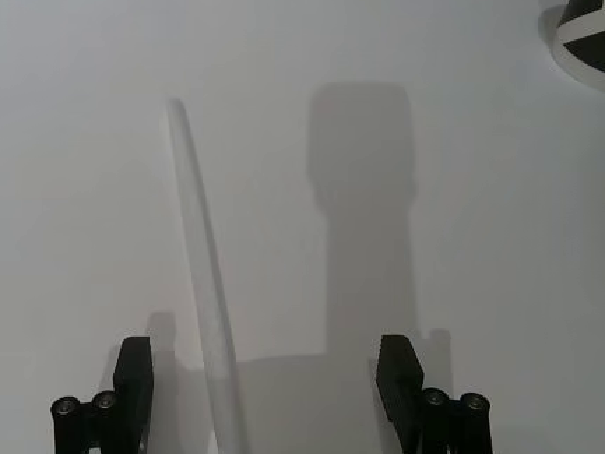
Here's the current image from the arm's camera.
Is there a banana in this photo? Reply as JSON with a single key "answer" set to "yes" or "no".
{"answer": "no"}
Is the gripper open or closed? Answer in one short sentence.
The gripper is open.
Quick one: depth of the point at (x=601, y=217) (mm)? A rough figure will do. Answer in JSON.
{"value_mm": 259}
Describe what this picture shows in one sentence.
A long, thin white stick lies on a plain pale surface between two black gripper fingers, with a shadow cast beside it and part of a black and white object in the top right corner.
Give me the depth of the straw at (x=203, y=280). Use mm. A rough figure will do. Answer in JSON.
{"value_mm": 204}
